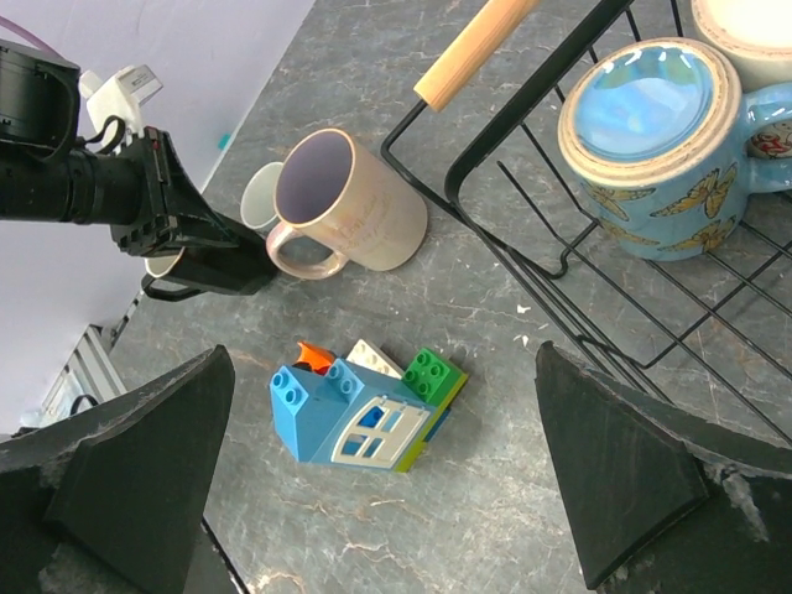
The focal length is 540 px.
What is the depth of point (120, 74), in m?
0.437
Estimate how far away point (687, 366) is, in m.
0.341
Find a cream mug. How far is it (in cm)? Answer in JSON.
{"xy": [349, 204], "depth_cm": 40.8}
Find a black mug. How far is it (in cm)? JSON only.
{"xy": [228, 271], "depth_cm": 53.8}
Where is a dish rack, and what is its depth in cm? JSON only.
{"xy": [756, 333], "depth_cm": 32.0}
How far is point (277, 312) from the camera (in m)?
0.577
